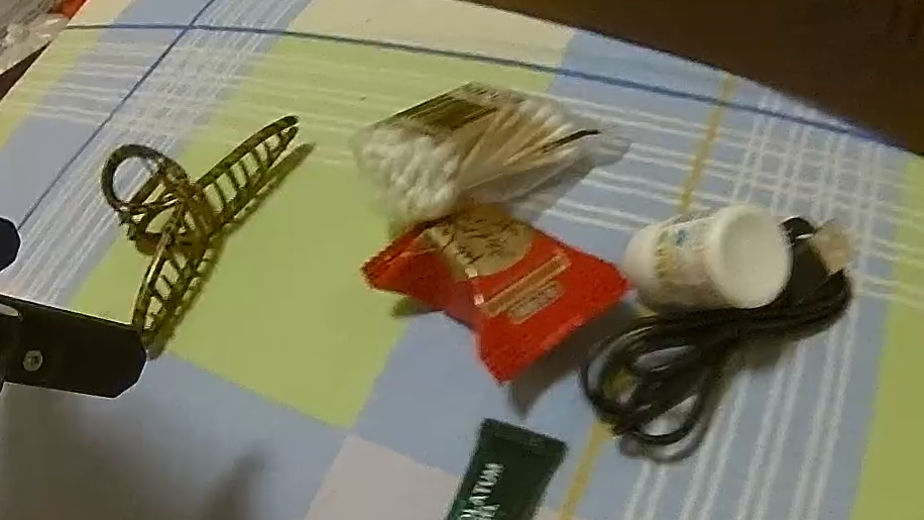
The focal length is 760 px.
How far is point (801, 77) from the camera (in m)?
0.258
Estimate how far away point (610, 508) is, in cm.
20.1
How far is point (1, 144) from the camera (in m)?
0.339
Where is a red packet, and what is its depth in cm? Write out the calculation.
Pixel: (523, 289)
Edge pixels: (425, 225), (570, 333)
Size in pixels = √((570 - 425)² + (333 - 225)²) = 181 px
True size ≈ 5.4 cm
Distance = focal length × true size / size in pixels = 760 × 5.4 / 181 = 22.7 cm
